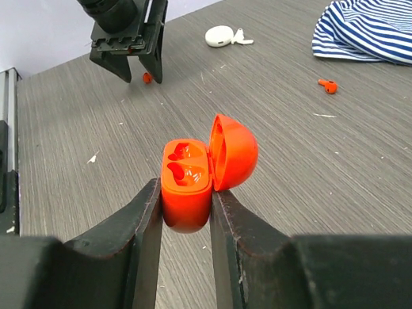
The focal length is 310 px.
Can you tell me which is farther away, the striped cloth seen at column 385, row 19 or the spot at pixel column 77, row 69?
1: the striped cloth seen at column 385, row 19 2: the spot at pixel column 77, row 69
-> 2: the spot at pixel column 77, row 69
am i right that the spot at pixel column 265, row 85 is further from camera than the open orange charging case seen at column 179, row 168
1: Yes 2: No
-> 1: Yes
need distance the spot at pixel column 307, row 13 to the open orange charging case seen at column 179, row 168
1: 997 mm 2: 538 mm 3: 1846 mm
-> 2: 538 mm
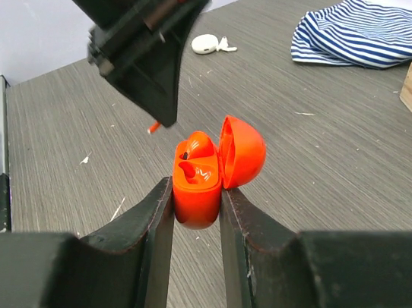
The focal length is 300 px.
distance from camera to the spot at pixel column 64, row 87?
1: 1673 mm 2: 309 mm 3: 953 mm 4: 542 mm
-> 4: 542 mm
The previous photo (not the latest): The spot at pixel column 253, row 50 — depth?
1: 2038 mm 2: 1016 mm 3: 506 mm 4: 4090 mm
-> 3: 506 mm
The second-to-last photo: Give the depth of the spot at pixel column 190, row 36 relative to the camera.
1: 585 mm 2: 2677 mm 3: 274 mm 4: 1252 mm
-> 1: 585 mm
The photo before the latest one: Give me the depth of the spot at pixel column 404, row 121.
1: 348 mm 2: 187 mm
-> 1: 348 mm
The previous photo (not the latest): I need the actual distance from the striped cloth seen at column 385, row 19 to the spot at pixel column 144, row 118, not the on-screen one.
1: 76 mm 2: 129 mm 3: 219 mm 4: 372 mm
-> 4: 372 mm
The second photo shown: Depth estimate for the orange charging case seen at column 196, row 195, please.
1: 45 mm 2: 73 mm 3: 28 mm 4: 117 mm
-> 4: 117 mm
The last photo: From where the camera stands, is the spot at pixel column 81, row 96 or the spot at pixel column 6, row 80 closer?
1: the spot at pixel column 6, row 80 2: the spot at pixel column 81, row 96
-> 2: the spot at pixel column 81, row 96
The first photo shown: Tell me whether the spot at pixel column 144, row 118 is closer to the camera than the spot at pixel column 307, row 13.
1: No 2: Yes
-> 2: Yes
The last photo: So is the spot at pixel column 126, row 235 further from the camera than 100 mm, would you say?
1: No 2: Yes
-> 1: No
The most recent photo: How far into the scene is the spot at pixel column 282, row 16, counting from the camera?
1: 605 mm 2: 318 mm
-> 1: 605 mm
